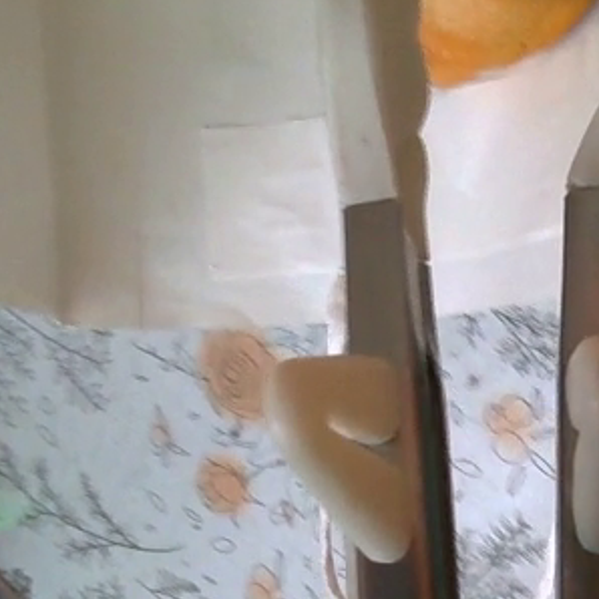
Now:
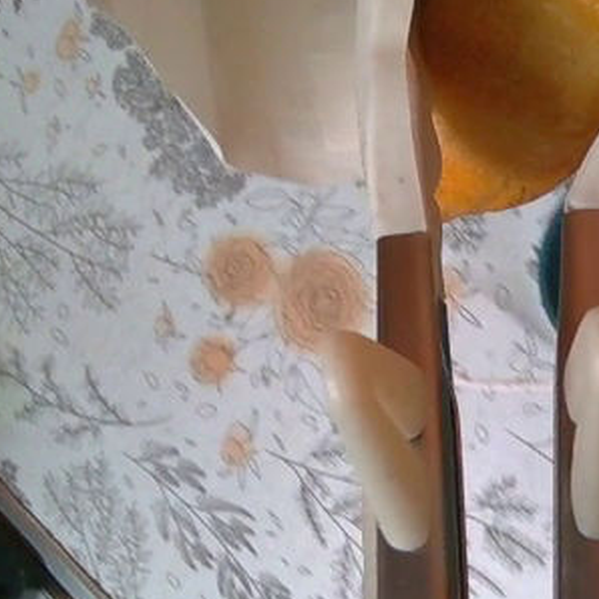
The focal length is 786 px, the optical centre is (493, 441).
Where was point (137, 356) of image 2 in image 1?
[136, 470]
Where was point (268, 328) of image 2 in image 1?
[284, 453]
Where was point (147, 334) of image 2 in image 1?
[144, 445]
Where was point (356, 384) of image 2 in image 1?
moved
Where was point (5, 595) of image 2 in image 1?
out of view
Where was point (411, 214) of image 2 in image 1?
moved
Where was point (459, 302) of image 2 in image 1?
[530, 445]
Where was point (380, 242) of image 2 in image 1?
moved
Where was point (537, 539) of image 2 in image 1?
out of view
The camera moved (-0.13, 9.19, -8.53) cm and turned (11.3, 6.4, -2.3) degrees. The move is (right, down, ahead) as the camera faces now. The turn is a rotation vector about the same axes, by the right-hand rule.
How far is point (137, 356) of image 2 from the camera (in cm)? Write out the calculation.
In image 1: (136, 470)
Lens distortion: small
Corrected for the turn = (136, 470) rotated by (-11.3, -6.4, 2.3) degrees = (8, 618)
Disparity in y = 618 − 356 = 262 px
Pixels from centre = 618 − 441 = 177 px
Depth = (focal length × move down − pixels from centre × move ahead) ÷ disparity = (786 × 9.19 − 177 × (-8.53)) ÷ 262 = (7223.34 − (-1509.81)) ÷ 262 = 8733.15 ÷ 262 = 33.3 cm
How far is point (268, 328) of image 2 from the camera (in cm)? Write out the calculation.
In image 1: (284, 453)
Lens distortion: small
Corrected for the turn = (284, 453) rotated by (-11.3, -6.4, 2.3) degrees = (177, 603)
Disparity in y = 603 − 328 = 275 px
Pixels from centre = 603 − 441 = 162 px
Depth = (focal length × move down − pixels from centre × move ahead) ÷ disparity = (786 × 9.19 − 162 × (-8.53)) ÷ 275 = (7223.34 − (-1381.86)) ÷ 275 = 8605.2 ÷ 275 = 31.3 cm
